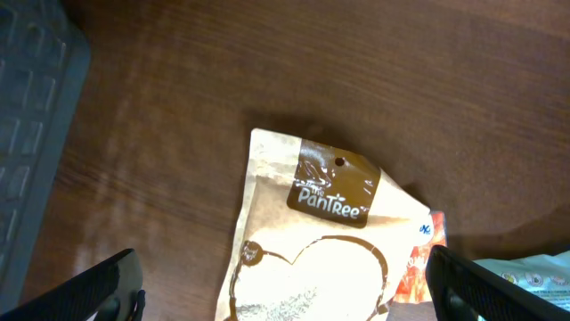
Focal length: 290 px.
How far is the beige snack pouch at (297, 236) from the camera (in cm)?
25.2
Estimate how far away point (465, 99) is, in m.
0.27
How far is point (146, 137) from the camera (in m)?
0.28
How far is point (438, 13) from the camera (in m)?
0.27
